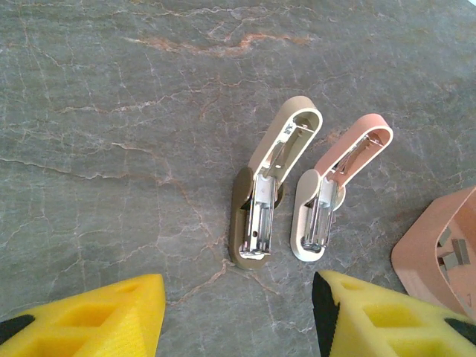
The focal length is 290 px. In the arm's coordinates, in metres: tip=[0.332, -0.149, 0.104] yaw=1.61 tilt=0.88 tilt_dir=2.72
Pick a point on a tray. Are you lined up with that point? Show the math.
Tray: pixel (428, 245)
Spot straight below the gripper: (165, 281)
Gap right in the picture ~ 0.197 m
Gap up in the picture ~ 0.023 m
Picture right, in the arm's axes = (cos(yaw), sin(yaw)) = (cos(1.61), sin(1.61)) = (-0.039, 0.999)
Picture up, in the arm's axes = (-sin(yaw), cos(yaw)) = (-0.999, -0.039)
Move = gap right * picture right + gap up * picture up = 0.197 * (-0.039, 0.999) + 0.023 * (-0.999, -0.039) = (-0.031, 0.196) m
Target = tip + move = (0.332, -0.149) + (-0.031, 0.196) = (0.301, 0.047) m
Length of the move = sqrt((-0.031)**2 + 0.196**2) = 0.198 m
Lined up (within 0.02 m)? 0.198 >= 0.02, so no
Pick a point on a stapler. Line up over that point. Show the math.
Stapler: pixel (327, 201)
Spot straight below the gripper: (165, 281)
Gap right in the picture ~ 0.111 m
Gap up in the picture ~ 0.054 m
Picture right, in the arm's axes = (cos(yaw), sin(yaw)) = (cos(1.61), sin(1.61)) = (-0.039, 0.999)
Picture up, in the arm's axes = (-sin(yaw), cos(yaw)) = (-0.999, -0.039)
Move = gap right * picture right + gap up * picture up = 0.111 * (-0.039, 0.999) + 0.054 * (-0.999, -0.039) = (-0.058, 0.109) m
Target = tip + move = (0.332, -0.149) + (-0.058, 0.109) = (0.274, -0.040) m
Length of the move = sqrt((-0.058)**2 + 0.109**2) = 0.123 m
Lined up before the move (within 0.02 m)? 0.123 >= 0.02, so no
